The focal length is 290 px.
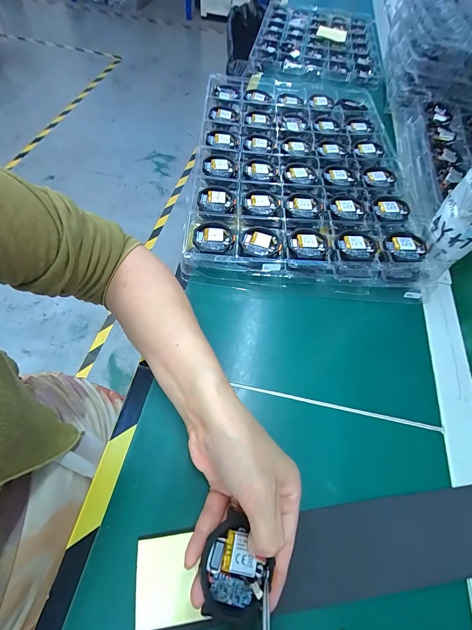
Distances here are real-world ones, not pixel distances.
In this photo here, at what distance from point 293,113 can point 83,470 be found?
2.080 ft

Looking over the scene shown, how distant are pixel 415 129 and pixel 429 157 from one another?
0.113 m

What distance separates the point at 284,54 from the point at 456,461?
910 mm

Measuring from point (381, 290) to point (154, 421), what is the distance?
284mm

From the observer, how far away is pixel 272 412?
0.275m

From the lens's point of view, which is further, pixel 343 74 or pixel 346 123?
pixel 343 74

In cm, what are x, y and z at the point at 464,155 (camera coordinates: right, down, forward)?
(36.7, -25.6, 46.7)

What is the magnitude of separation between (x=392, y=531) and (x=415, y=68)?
2.325ft

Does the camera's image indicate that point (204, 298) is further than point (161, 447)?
Yes

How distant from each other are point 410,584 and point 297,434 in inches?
5.02

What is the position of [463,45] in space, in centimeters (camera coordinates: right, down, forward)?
(39.7, -46.9, 50.8)

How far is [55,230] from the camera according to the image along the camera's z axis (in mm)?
226

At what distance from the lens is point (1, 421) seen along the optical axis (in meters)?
0.212

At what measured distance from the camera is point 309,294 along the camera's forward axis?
0.340 meters

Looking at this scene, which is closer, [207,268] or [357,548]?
[357,548]

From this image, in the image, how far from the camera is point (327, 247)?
0.346 m

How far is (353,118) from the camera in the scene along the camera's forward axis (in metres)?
0.524

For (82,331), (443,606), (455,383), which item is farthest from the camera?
(82,331)

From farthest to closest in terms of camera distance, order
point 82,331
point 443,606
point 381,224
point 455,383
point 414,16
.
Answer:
point 82,331, point 414,16, point 381,224, point 455,383, point 443,606

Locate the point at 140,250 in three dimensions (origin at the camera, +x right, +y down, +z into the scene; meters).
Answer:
(-0.096, -0.065, 0.292)

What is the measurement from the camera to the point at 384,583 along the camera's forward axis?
0.217 meters

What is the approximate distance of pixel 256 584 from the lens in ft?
0.600

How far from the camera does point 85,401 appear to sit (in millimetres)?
413
